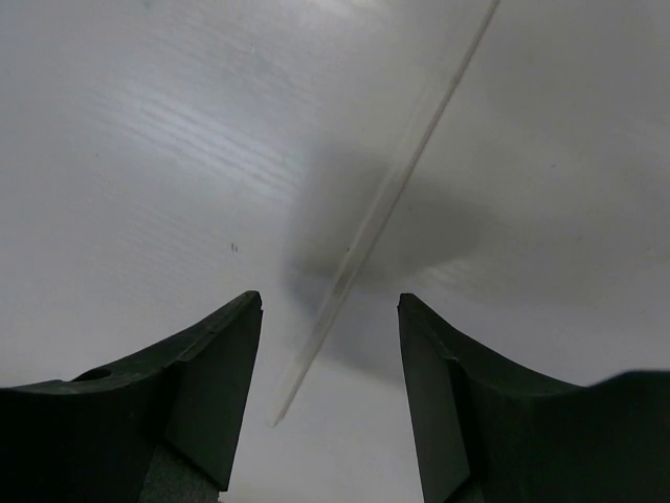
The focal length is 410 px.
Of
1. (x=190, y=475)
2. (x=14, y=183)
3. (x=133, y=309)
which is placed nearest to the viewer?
(x=190, y=475)

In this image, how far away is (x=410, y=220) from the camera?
14.5 cm

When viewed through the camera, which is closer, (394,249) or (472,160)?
(472,160)

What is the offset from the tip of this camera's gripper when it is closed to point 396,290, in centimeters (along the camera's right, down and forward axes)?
(2.6, -0.3, 1.2)

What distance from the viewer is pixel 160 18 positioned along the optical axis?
12.5cm

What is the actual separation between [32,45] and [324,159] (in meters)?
0.105

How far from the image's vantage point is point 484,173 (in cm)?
13.3

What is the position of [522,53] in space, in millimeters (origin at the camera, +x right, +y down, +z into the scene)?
(50, -55, 114)

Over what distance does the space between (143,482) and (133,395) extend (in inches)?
0.75

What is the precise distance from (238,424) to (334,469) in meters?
0.132

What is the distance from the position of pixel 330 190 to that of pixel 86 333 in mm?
154

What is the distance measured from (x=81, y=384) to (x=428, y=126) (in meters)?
0.111

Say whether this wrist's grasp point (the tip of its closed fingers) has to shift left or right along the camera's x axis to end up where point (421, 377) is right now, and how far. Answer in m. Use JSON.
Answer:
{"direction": "right", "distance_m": 0.025}

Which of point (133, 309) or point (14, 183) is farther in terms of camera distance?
point (133, 309)

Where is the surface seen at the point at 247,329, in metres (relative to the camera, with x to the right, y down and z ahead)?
(-0.031, 0.026, 0.130)

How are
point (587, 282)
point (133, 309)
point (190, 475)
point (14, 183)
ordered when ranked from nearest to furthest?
point (190, 475) < point (587, 282) < point (14, 183) < point (133, 309)

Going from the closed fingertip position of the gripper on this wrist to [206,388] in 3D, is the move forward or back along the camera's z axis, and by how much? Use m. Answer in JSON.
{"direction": "back", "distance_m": 0.057}

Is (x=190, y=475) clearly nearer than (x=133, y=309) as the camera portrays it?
Yes

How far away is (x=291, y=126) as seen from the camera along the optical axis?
5.34 inches

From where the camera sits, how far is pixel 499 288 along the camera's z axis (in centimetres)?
15.3

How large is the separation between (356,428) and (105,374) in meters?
0.156

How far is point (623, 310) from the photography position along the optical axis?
0.149m

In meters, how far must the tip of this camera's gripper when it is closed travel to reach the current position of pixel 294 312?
0.032

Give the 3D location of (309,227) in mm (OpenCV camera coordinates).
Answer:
(-13, -8, 154)

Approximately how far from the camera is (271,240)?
0.523 ft

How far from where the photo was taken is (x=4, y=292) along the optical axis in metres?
0.201

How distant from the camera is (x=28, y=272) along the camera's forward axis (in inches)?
7.51
